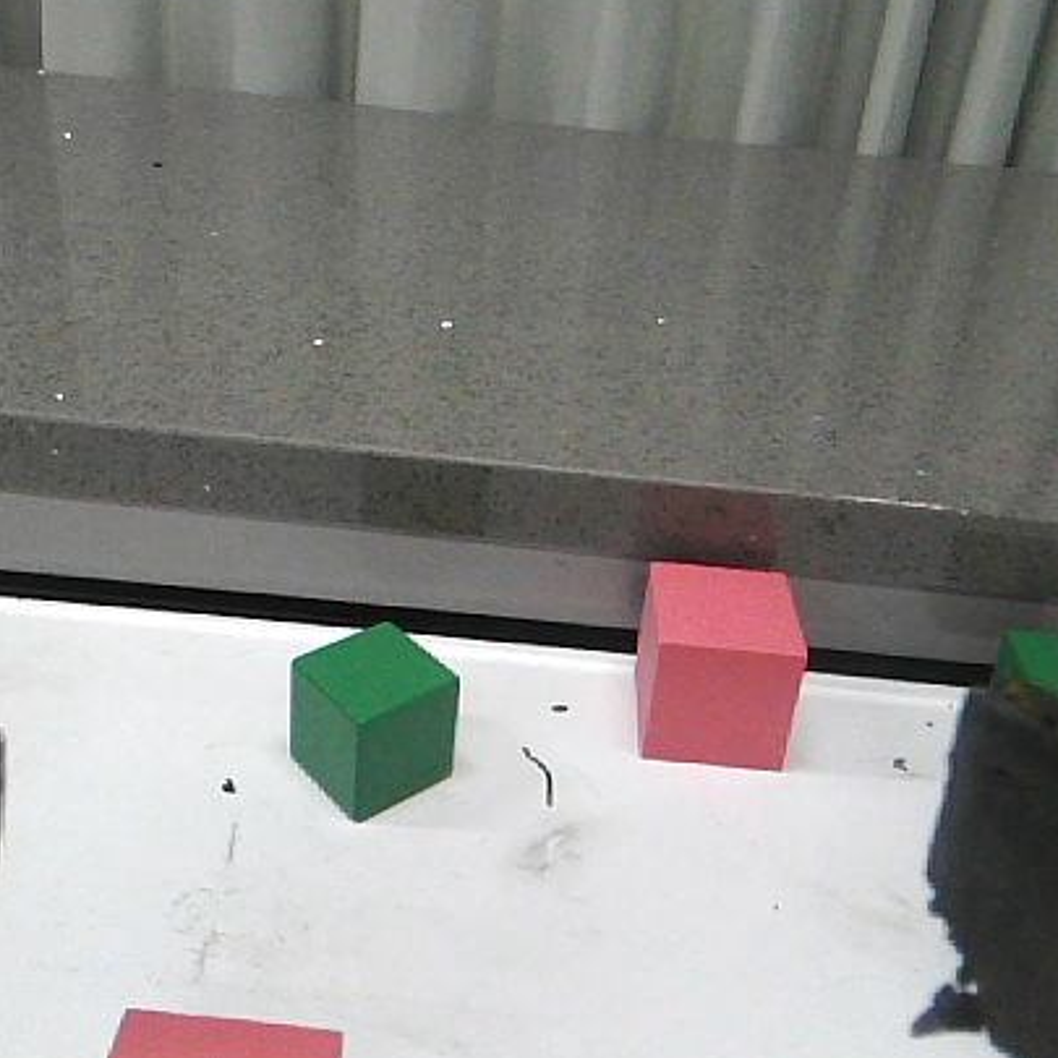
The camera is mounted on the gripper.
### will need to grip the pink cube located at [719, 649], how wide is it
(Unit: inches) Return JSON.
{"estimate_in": 2.6}

